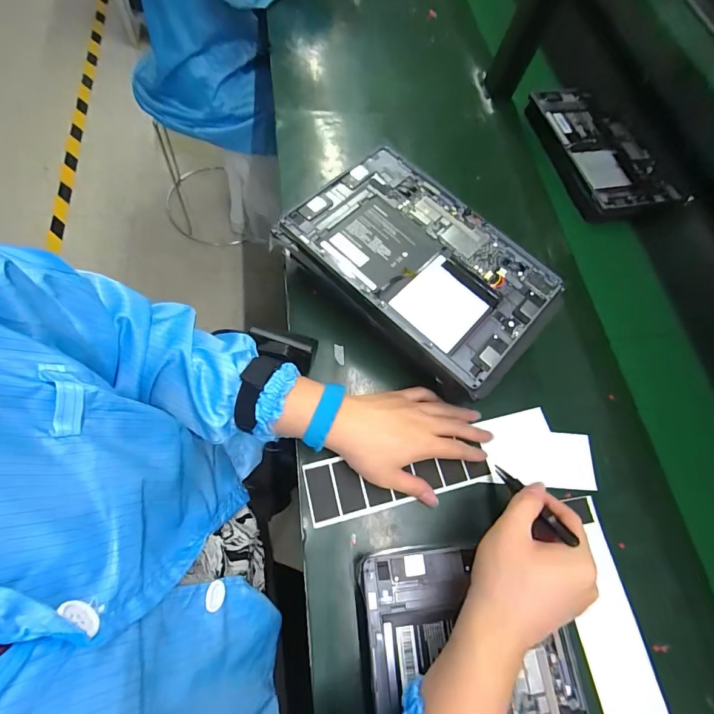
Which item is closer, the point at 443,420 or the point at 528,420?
the point at 443,420

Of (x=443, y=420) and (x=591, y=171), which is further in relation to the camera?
(x=591, y=171)

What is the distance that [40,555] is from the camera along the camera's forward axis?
0.164 meters

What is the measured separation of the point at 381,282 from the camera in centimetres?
36.4

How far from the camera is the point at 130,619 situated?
0.634 feet

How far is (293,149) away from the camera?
1.736 ft

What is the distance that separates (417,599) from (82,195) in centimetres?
168.1

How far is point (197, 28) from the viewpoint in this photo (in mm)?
748

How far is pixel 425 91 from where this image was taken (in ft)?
2.190

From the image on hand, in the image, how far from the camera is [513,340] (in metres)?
0.361

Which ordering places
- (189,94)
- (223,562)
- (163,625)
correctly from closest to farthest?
1. (163,625)
2. (223,562)
3. (189,94)

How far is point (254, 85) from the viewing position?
87.6 cm

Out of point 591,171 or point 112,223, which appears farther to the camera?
point 112,223

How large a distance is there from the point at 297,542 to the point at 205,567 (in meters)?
0.534

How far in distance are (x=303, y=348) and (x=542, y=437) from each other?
0.904ft

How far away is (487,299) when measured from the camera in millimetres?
377

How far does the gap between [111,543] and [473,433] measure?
31.6 centimetres

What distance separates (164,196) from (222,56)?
70.2cm

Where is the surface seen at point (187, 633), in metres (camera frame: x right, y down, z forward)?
(-0.111, 0.180, 0.245)

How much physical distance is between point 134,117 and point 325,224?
5.199ft

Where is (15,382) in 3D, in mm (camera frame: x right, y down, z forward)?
(-166, 13, 183)

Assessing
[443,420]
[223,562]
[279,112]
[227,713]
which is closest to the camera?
[227,713]

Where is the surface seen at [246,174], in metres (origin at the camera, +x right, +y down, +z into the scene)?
(-0.340, -0.561, 1.152)
